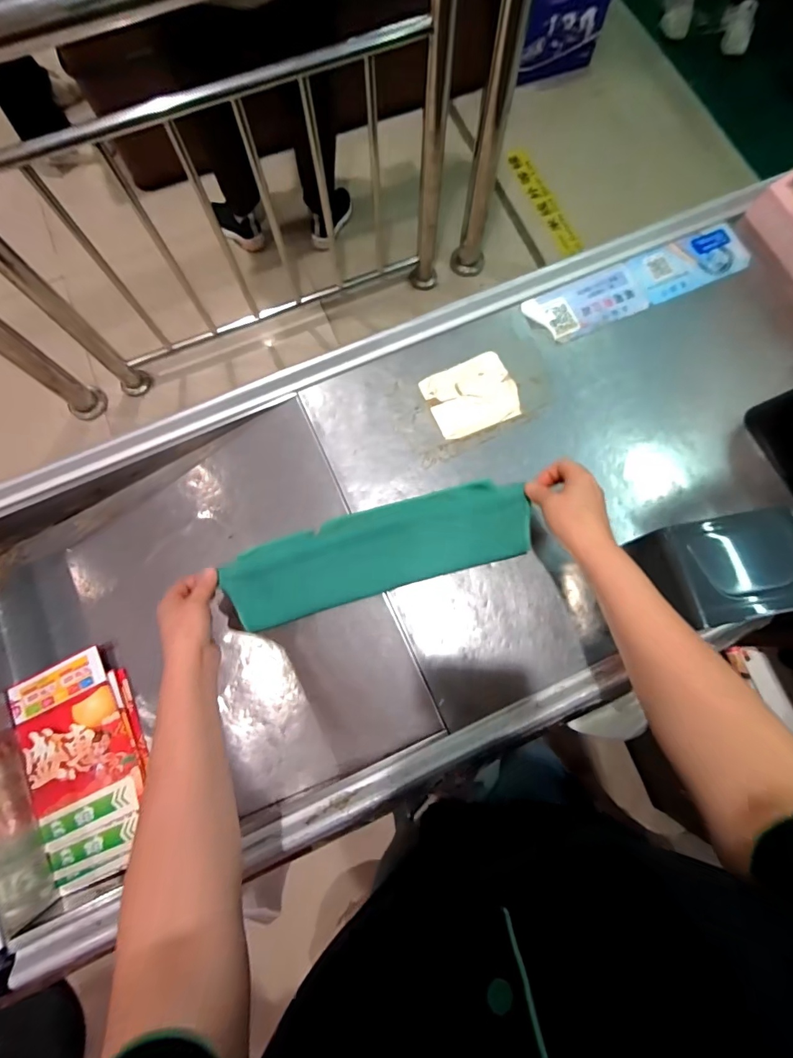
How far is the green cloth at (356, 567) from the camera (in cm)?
54.4
